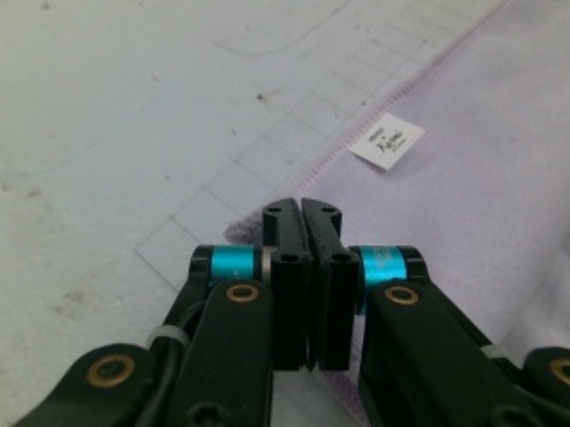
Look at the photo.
### please estimate depth for the spot at pixel (202, 258)
8.8 centimeters

### The spot at pixel (41, 155) — depth?
16.9 centimeters

### Say the depth of the spot at pixel (11, 139).
17.2 centimeters

### Estimate, in the real 3D scene, the distance from the spot at pixel (104, 52) to the spot at pixel (244, 228).
13.7 centimeters

### The spot at pixel (244, 228) closer than the spot at pixel (104, 52)? (yes/no)
yes

### So how far is the spot at pixel (11, 139) from the spot at pixel (221, 82)?
10.5 centimeters

